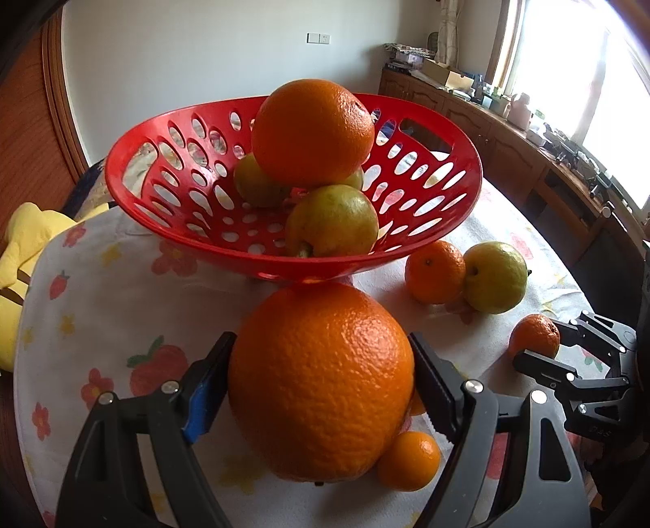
<question>Need depth of the big orange seen at (321, 386) from the camera. No need to be exact.</question>
<answer>About 0.07 metres.</answer>
<question>Looking at this photo, is the wooden sideboard seen at (508, 134) farther from the camera than the spot at (203, 254)?</question>
<answer>Yes.</answer>
<question>What's the distance between the red basket seen at (138, 136) and the wooden sideboard seen at (508, 134)? No need to be exact.</question>
<answer>About 1.43 metres.</answer>
<question>Between the spot at (224, 361) and the spot at (117, 261), which is further from where the shot was taken?</question>
<answer>The spot at (117, 261).</answer>
<question>Is the camera closer to the spot at (214, 174) than to the spot at (321, 216)?</question>
<answer>No.</answer>
